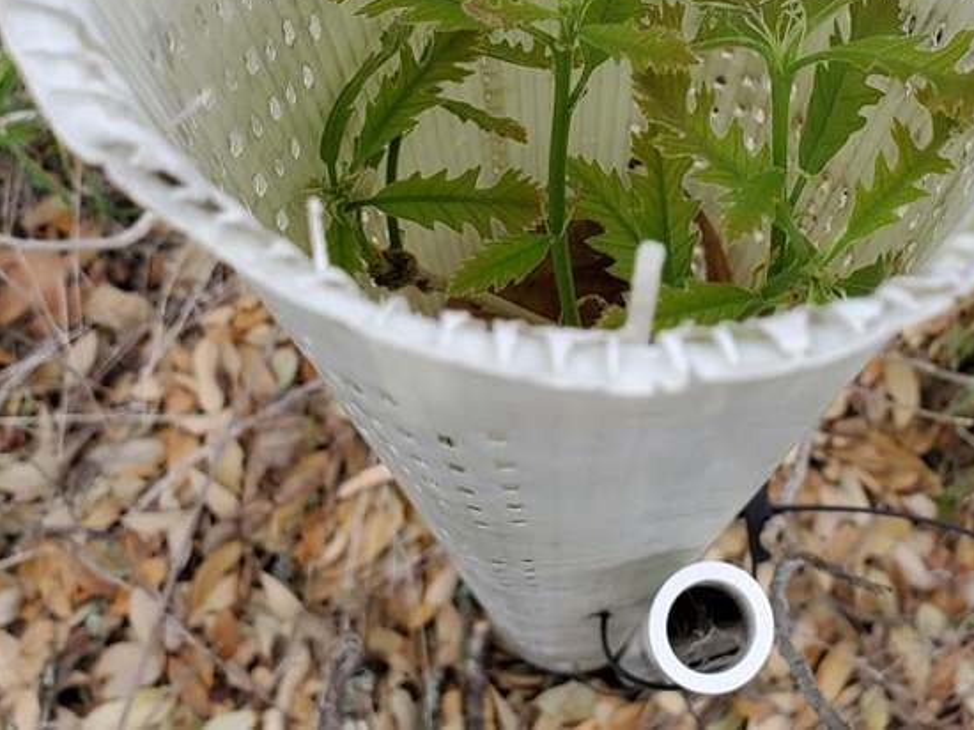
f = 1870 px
| the brown dry leaf located at <7, 289> depth estimate | 66.1cm |
| the green serrated leaf located at <461, 201> depth estimate | 44.6cm |
| the white pvc pipe fitting located at <728, 621> depth estimate | 50.4cm |
